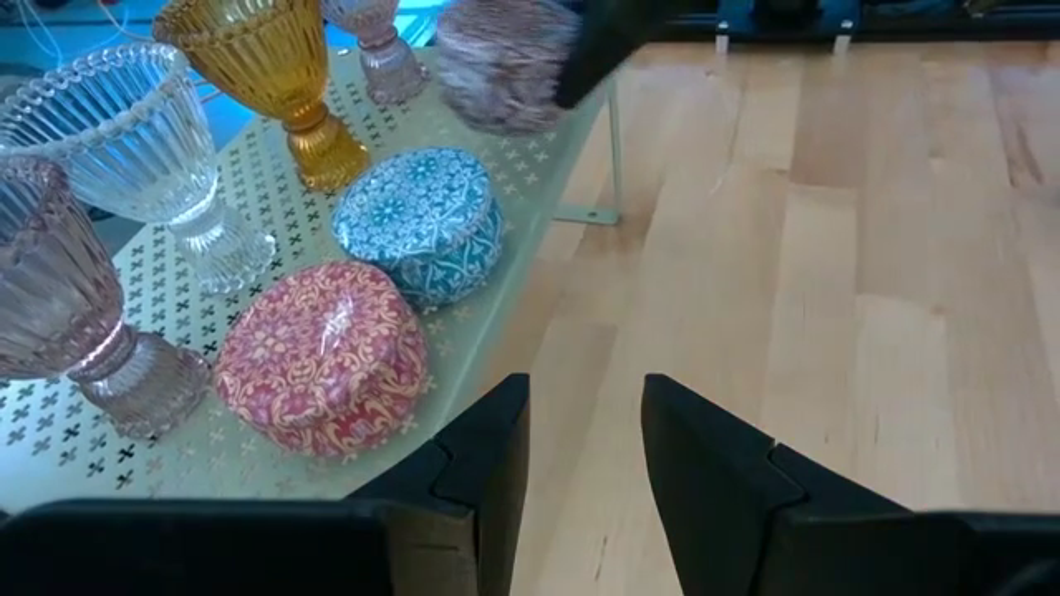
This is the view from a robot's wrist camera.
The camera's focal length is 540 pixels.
the blue mosaic holder located at (414,216)_width - 64 mm.
width (the pink mosaic holder located at (323,358)) - 58 mm.
line length the pinkish stemmed cup located at (67,272) to the amber cup located at (264,67) - 121 mm.
deeper object, the pink mosaic holder located at (323,358) vs the blue mosaic holder located at (414,216) - The blue mosaic holder.
depth order the amber cup located at (264,67) vs the pinkish stemmed cup located at (67,272) - farther - The amber cup.
